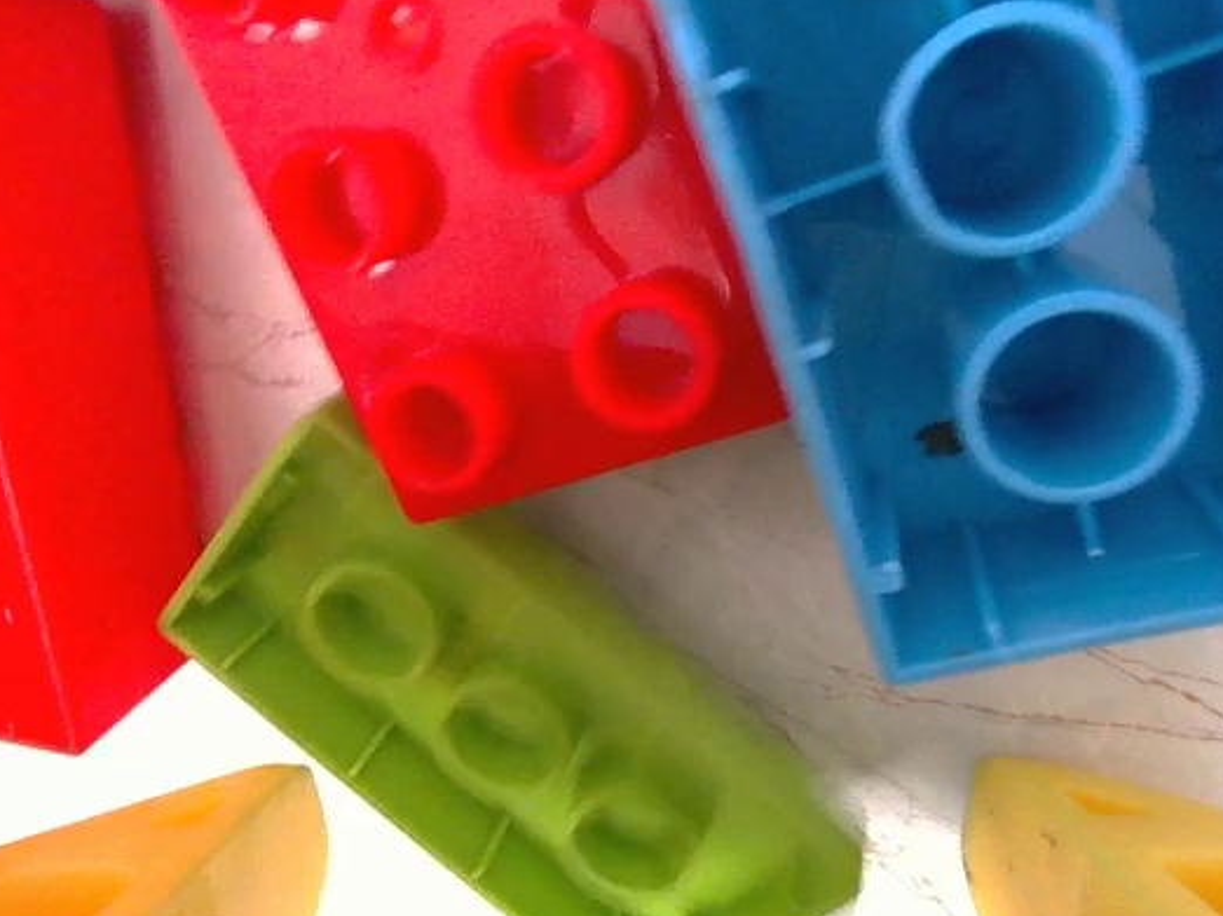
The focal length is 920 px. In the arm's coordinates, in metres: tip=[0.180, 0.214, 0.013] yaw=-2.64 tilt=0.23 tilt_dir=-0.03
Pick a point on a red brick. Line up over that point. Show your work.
Red brick: pixel (476, 158)
Going straight down, the gripper lands at: (641, 809)
Error right in the image ≈ -0.007 m
Error up in the image ≈ 0.063 m
Image right, in the arm's axes = (cos(yaw), sin(yaw)) = (cos(-2.64), sin(-2.64)) = (-0.877, -0.481)
Image up, in the arm's axes = (-sin(yaw), cos(yaw)) = (0.481, -0.877)
Move = error right * image right + error up * image up = -0.007 * (-0.877, -0.481) + 0.063 * (0.481, -0.877) = (0.036, -0.052) m
New position = tip + move = (0.180, 0.214) + (0.036, -0.052) = (0.216, 0.162) m
Distance to move = sqrt(0.036^2 + (-0.052)^2) = 0.063 m
Already lined up (within 0.02 m)? 0.063 >= 0.02, so no
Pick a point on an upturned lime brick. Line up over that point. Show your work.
Upturned lime brick: pixel (523, 743)
Going straight down, the gripper lands at: (641, 809)
Error right in the image ≈ -0.011 m
Error up in the image ≈ 0.009 m
Image right, in the arm's axes = (cos(yaw), sin(yaw)) = (cos(-2.64), sin(-2.64)) = (-0.877, -0.481)
Image up, in the arm's axes = (-sin(yaw), cos(yaw)) = (0.481, -0.877)
Move = error right * image right + error up * image up = -0.011 * (-0.877, -0.481) + 0.009 * (0.481, -0.877) = (0.014, -0.003) m
New position = tip + move = (0.180, 0.214) + (0.014, -0.003) = (0.194, 0.211) m
Distance to move = sqrt(0.014^2 + (-0.003)^2) = 0.014 m
Already lined up (within 0.02 m)? 0.014 < 0.02, so yes
